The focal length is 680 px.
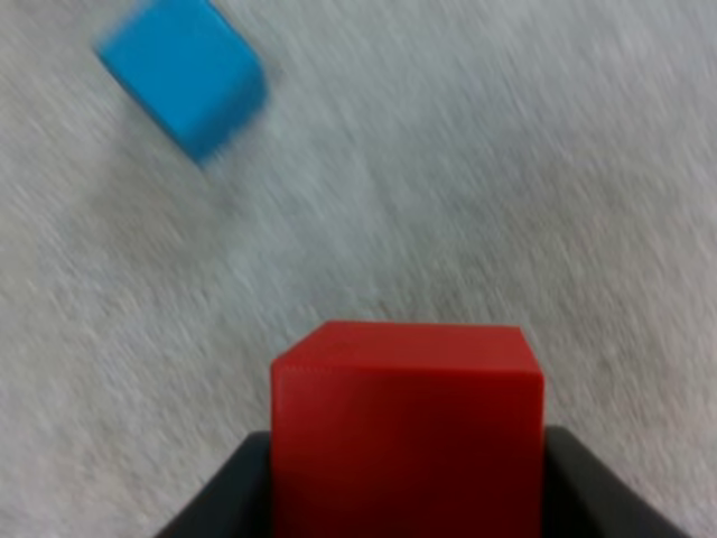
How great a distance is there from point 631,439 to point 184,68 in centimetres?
20.4

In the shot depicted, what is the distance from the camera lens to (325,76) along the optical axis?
244 millimetres

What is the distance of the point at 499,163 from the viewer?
24.8 centimetres

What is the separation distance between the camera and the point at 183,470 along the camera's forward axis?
0.801 feet

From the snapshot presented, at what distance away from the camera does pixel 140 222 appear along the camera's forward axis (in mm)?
243

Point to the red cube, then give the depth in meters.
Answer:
(408, 426), 0.097 meters

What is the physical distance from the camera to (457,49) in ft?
0.81

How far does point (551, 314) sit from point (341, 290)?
7.7cm

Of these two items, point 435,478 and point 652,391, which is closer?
point 435,478

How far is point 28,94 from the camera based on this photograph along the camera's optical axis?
0.24 m

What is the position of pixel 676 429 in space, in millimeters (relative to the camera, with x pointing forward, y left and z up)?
(256, -115, -56)

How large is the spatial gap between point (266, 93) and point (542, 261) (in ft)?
0.38

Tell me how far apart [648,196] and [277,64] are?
0.466 ft

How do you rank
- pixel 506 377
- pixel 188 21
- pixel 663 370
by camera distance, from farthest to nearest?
1. pixel 663 370
2. pixel 188 21
3. pixel 506 377

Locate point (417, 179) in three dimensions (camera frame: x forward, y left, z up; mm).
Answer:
(247, -18, 36)

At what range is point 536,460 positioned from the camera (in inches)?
3.81

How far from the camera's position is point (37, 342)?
0.782 feet
